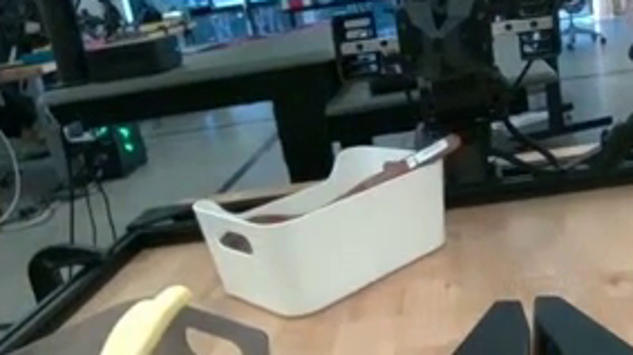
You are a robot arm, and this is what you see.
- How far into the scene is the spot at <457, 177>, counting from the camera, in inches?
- Depth: 29.9 inches.
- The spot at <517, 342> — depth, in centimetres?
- Its depth is about 8.4 centimetres.
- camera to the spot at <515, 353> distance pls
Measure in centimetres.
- 8.0 centimetres or so.
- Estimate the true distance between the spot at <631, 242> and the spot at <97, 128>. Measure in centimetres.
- 88.2 centimetres or so.
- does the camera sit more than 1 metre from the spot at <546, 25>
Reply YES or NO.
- NO
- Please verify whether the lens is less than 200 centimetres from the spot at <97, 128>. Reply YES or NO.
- YES
